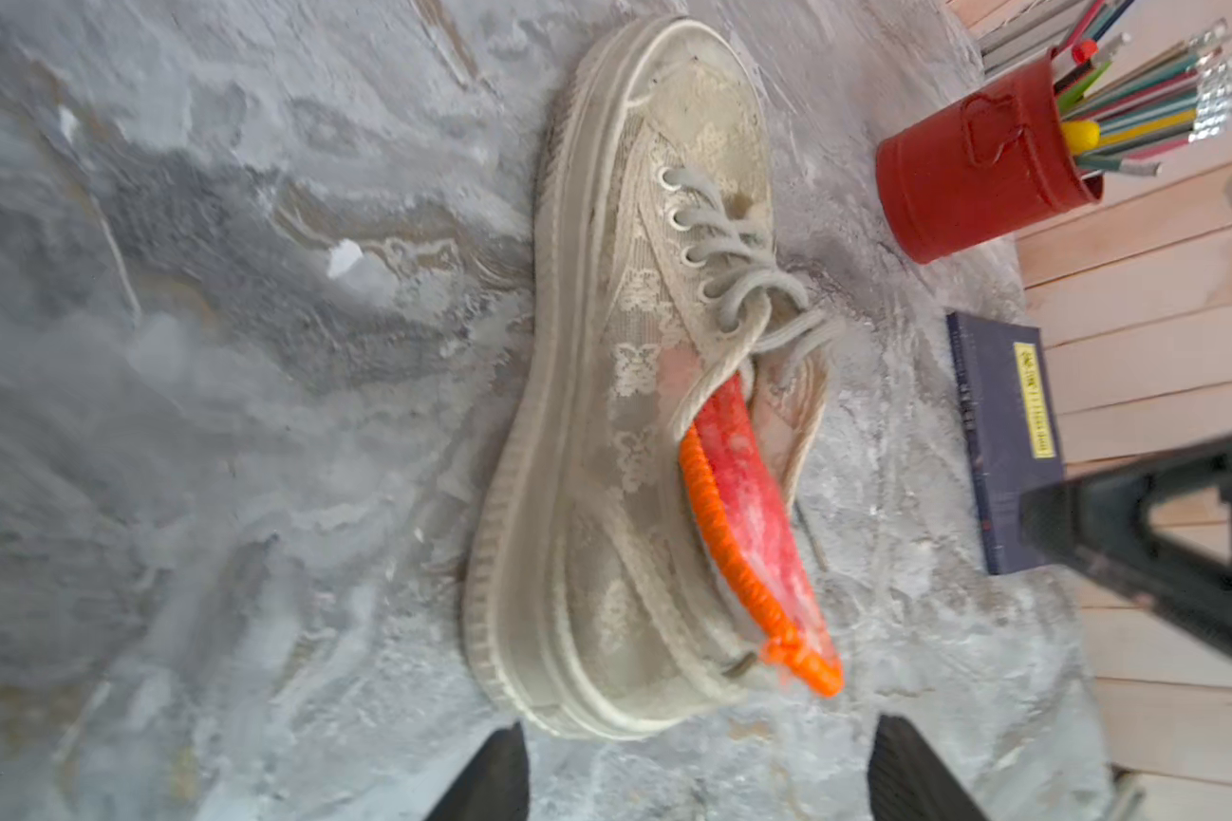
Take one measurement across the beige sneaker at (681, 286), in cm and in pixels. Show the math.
Actual size ≈ 22.6 cm
Opposite edges: (600, 736), (726, 44)
Size in the image = sqrt((726 - 600)^2 + (736 - 44)^2) = 703 px
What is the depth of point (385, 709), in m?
0.172
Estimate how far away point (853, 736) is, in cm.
30.8
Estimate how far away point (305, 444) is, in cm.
17.0
